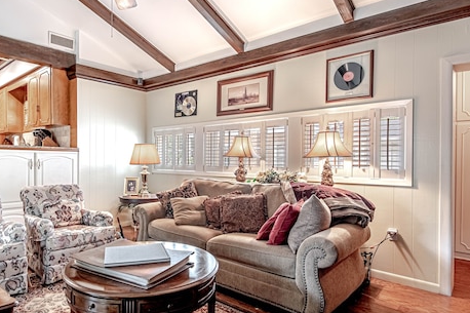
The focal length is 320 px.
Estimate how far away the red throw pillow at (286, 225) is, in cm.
256.2
